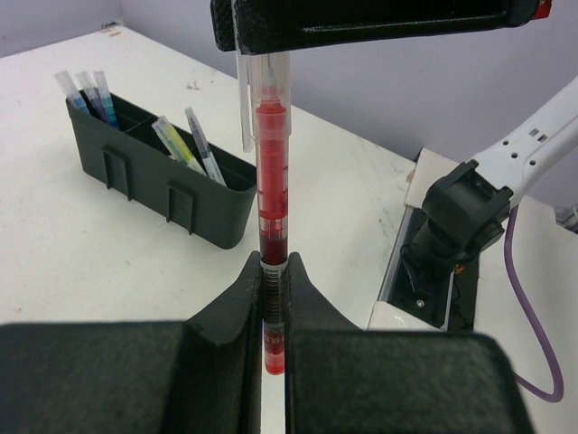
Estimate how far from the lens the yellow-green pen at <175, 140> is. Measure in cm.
35.9 centimetres.
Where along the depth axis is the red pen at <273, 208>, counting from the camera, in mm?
109 millimetres.
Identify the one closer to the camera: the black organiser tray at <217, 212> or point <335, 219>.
The black organiser tray at <217, 212>.
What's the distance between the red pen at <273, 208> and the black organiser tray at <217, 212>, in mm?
291 millimetres.
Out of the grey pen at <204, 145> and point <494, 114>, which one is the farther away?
Point <494, 114>.
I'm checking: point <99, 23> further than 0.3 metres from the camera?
Yep.
